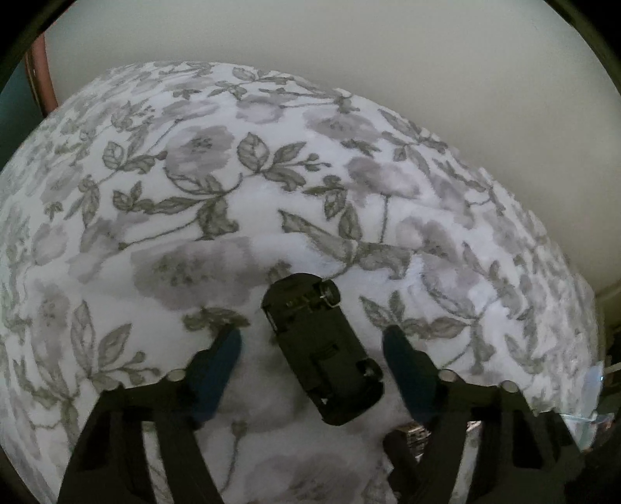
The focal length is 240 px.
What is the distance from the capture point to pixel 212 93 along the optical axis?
205 millimetres

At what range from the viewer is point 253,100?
20.5cm

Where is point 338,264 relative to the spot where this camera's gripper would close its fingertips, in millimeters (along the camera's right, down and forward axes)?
(17, -36, 7)

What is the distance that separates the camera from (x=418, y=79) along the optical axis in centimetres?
21.5

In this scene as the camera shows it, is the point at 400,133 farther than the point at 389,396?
Yes

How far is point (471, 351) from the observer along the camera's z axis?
0.447 ft

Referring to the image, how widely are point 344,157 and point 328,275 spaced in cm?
10.9

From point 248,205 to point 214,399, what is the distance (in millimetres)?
119

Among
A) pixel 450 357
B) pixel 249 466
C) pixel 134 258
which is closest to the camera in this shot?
pixel 249 466

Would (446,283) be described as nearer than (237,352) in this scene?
No

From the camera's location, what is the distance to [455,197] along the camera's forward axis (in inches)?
7.73

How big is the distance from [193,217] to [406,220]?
0.15 meters

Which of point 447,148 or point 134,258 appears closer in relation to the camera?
point 134,258

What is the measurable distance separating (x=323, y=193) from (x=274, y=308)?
9.5 cm

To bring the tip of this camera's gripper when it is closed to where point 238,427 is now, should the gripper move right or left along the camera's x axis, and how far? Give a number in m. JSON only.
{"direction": "left", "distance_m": 0.037}

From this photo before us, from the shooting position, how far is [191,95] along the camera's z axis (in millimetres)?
201

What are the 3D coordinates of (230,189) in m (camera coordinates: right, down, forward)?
(-0.055, -0.053, 0.154)

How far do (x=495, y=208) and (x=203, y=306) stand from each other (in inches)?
11.77

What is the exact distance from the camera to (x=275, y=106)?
0.672 feet

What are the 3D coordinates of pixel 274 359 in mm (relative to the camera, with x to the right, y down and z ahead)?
(-19, 49, 117)

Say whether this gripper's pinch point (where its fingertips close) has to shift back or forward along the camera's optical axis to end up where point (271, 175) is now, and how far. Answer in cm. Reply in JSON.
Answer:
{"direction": "forward", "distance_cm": 3.4}

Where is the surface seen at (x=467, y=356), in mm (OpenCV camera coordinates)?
(113, 64, 134)

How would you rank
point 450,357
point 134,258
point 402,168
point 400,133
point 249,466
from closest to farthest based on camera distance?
point 249,466 → point 134,258 → point 450,357 → point 402,168 → point 400,133

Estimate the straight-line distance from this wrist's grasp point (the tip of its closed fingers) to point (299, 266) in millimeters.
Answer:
36

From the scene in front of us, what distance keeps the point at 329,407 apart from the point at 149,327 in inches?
4.12

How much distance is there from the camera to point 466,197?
0.20 meters

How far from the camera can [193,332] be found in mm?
115
